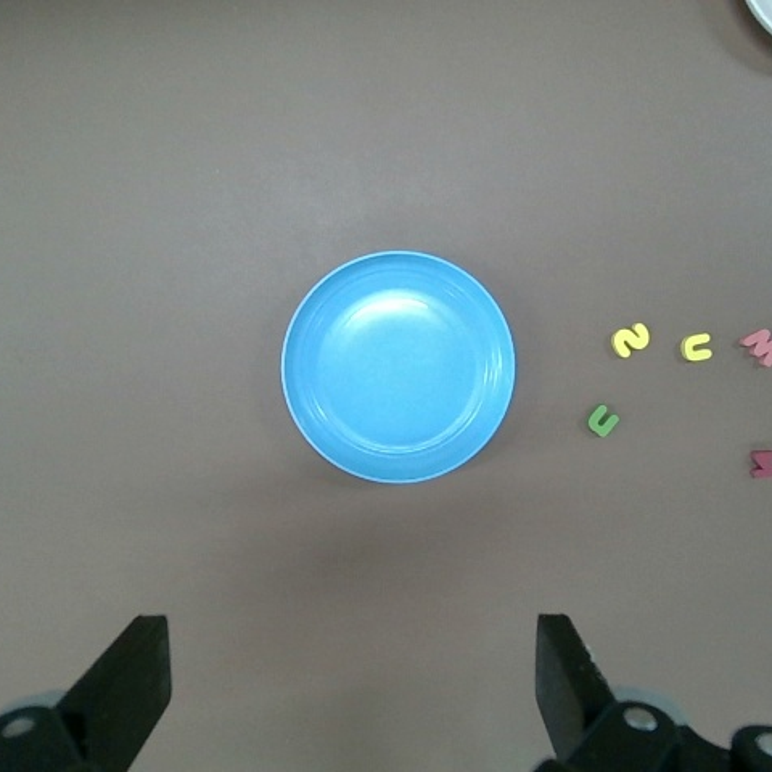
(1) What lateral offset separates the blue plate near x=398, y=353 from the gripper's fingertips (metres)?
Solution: Right 0.013 metres.
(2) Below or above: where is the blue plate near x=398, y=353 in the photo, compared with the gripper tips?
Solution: Above.
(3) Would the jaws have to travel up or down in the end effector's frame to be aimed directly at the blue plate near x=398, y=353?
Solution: Up.
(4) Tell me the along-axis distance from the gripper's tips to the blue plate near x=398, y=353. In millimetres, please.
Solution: Approximately 387 millimetres.
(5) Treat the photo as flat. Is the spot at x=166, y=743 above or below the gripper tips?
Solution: Below.
